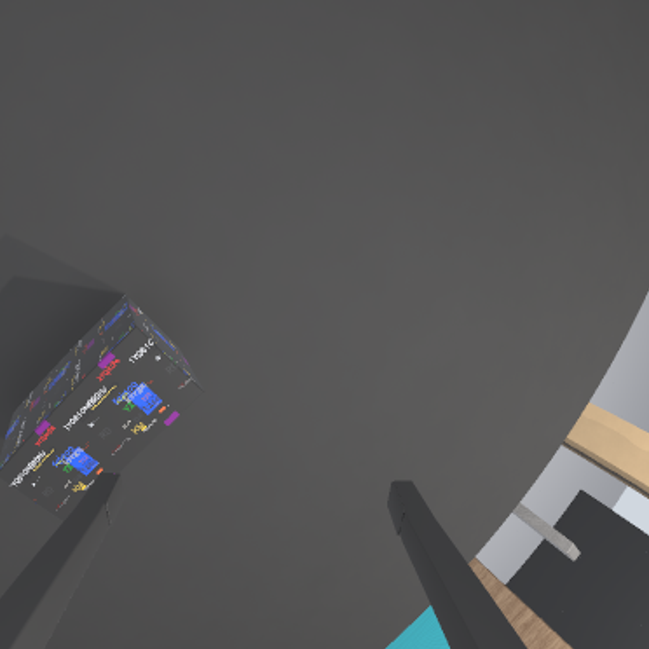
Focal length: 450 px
In the real scene, the box near (96, 409) and the spot at (531, 182) are separated by 17.2 inches, point to point.
Relative to the camera, the box near (96, 409) sits at a depth of 8.0 inches.
From the lens, the spot at (531, 182) is about 16.6 inches away.
A string stretched from the spot at (149, 128) to the spot at (402, 77) would measure 7.9 inches.
